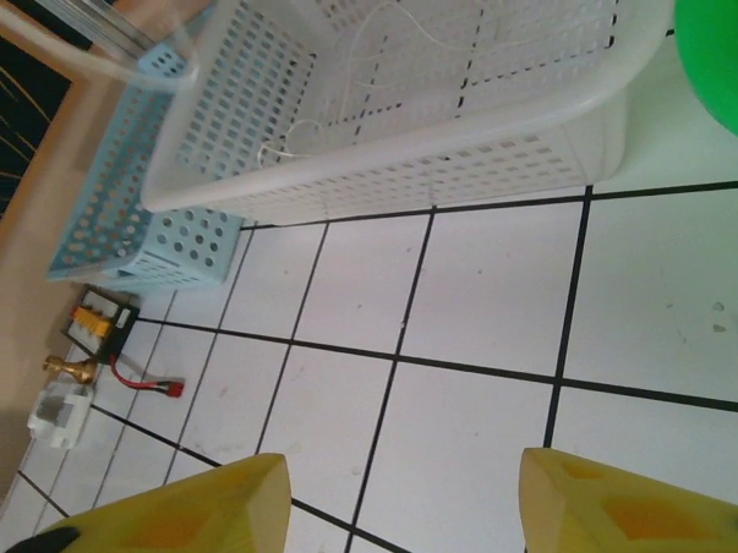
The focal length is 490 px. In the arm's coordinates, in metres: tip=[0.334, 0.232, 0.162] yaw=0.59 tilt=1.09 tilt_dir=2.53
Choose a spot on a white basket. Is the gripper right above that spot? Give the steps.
White basket: pixel (515, 109)
Where the gripper would land: (609, 524)
Offset right in the picture ≈ 0.024 m, after correcting for the viewing angle (in raw pixels, the point is left of the landing spot)
Offset up in the picture ≈ 0.124 m
Picture right, in the arm's axes = (cos(yaw), sin(yaw)) = (cos(0.59), sin(0.59)) = (0.831, 0.556)
Picture up, in the arm's axes = (-sin(yaw), cos(yaw)) = (-0.556, 0.831)
Move = offset right × picture right + offset up × picture up = 0.024 × (0.831, 0.556) + 0.124 × (-0.556, 0.831) = (-0.049, 0.116) m
New position = tip + move = (0.334, 0.232) + (-0.049, 0.116) = (0.285, 0.348) m
Length of the move = √((-0.049)² + 0.116²) = 0.126 m
Lined up (within 0.02 m)? 0.126 ≥ 0.02, so no
